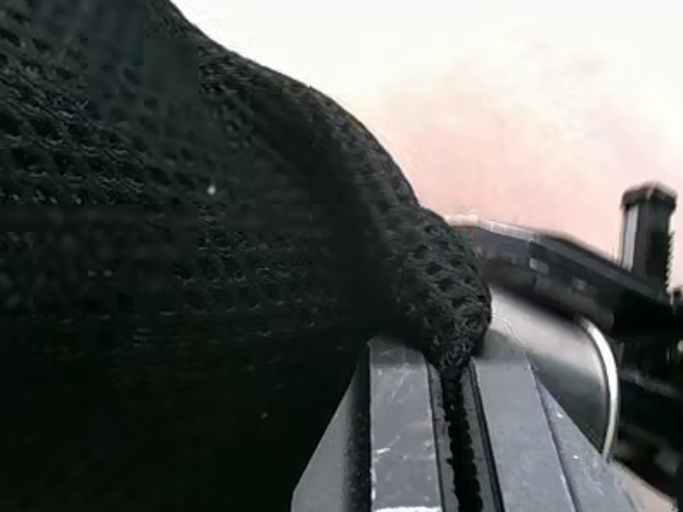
1. Given pixel 595,372 and pixel 332,334, return the one closer to the camera.
pixel 332,334
2. depth from camera for pixel 149,168
3.8 inches
3. If I'm looking through this camera, how far away is pixel 305,194?
4.3 inches
4. What's the distance to pixel 652,301 from the camera position?
5.9 inches
5. What depth does the camera see pixel 151,225 at?
3.7 inches
6. What is the distance between the camera and pixel 127,272?
3.5 inches
7. So how far is pixel 151,225 from pixel 652,301?
4.4 inches
